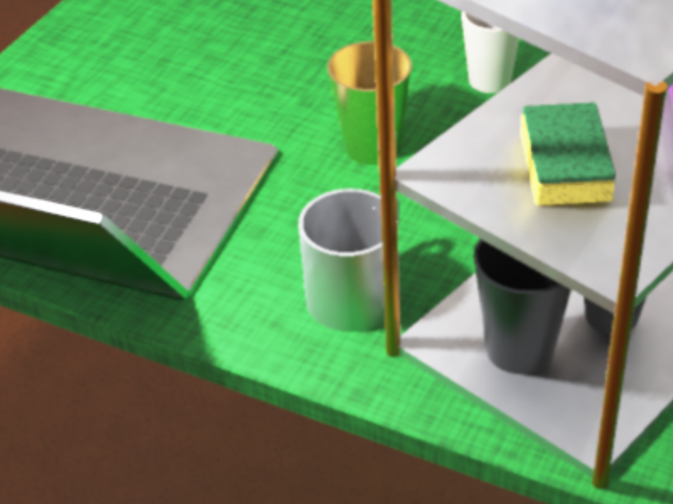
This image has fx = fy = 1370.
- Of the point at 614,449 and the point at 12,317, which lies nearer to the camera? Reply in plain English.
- In the comparison between the point at 614,449 and the point at 12,317, the closer to the camera is the point at 614,449.
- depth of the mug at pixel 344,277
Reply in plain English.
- The mug at pixel 344,277 has a depth from the camera of 3.9 feet.
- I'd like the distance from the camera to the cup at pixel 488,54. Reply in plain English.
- From where the picture was taken, the cup at pixel 488,54 is about 4.8 feet away.
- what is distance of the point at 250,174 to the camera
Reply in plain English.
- Seen from the camera, the point at 250,174 lies at a depth of 4.6 feet.
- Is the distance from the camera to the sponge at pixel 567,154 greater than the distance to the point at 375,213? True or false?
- false
